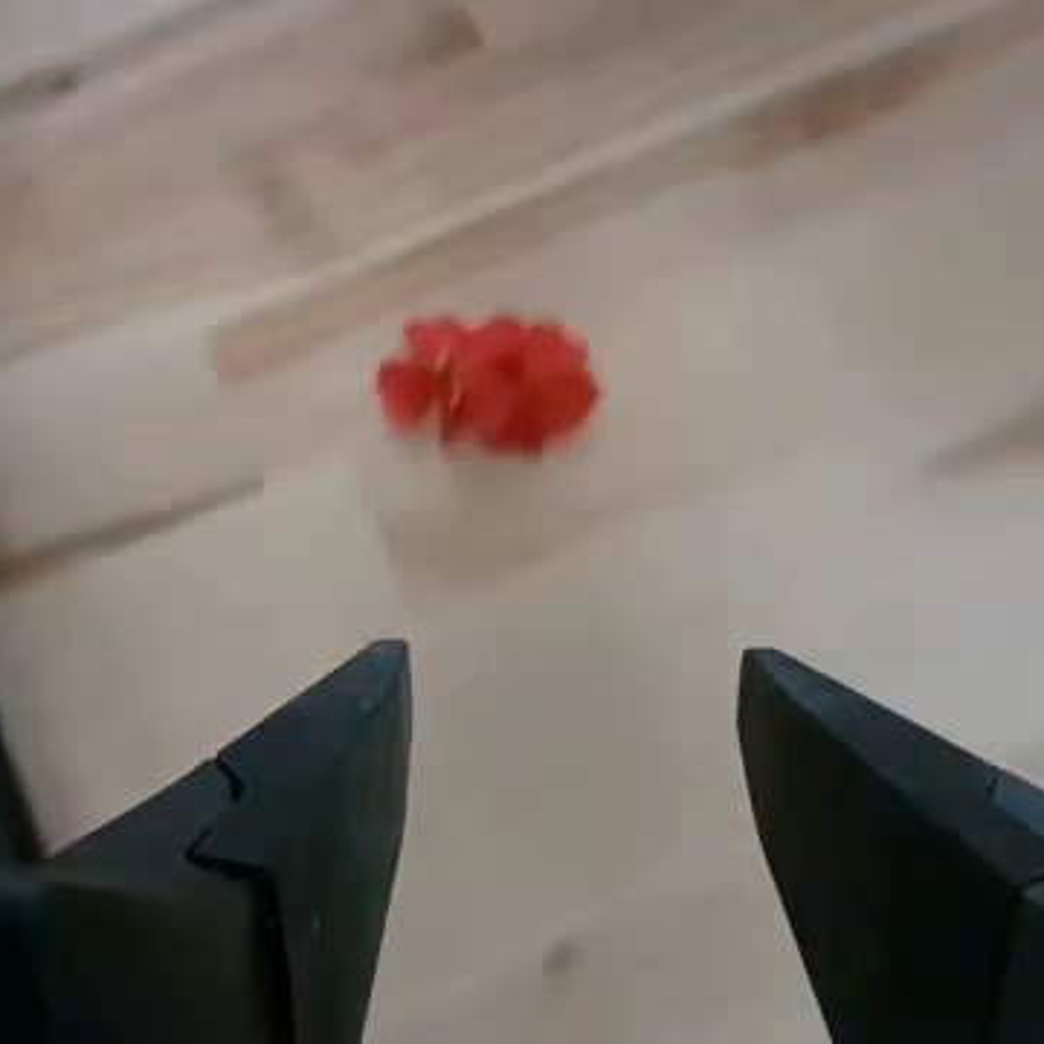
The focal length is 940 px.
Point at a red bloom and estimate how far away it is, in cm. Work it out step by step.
Position in the image: (494, 384)
Endpoints: (375, 372), (597, 394)
Apparent span = √((597 − 375)² + (394 − 372)²) = 223 px
Physical span ≈ 5.6 cm
Depth = focal length × physical span ÷ apparent span = 940 × 5.6 ÷ 223 = 23.6 cm
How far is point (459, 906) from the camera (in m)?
0.227
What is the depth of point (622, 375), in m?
0.239
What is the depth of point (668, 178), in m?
0.244
